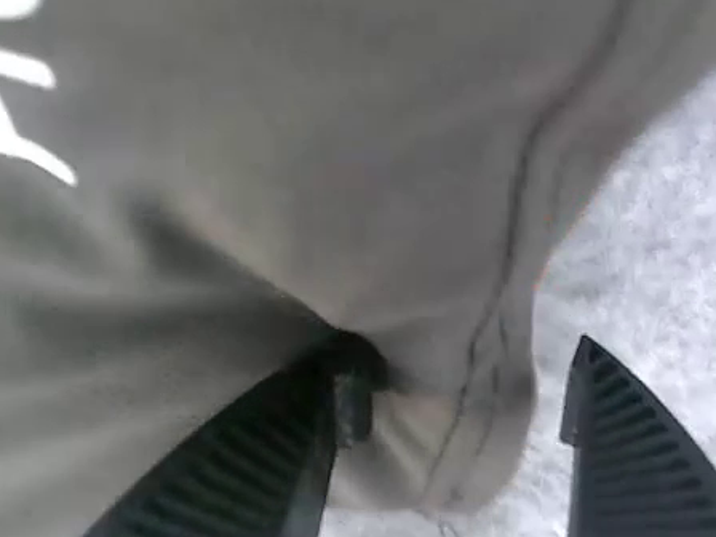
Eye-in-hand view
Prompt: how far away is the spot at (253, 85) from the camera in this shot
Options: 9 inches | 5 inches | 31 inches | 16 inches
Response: 5 inches

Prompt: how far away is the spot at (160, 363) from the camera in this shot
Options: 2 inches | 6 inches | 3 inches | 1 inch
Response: 6 inches

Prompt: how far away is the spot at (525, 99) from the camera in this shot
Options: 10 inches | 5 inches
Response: 5 inches

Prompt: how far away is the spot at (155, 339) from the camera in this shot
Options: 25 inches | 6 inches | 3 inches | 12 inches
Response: 6 inches

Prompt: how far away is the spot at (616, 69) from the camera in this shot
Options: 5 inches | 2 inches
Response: 5 inches

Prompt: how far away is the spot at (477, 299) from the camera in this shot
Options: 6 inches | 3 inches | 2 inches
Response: 6 inches

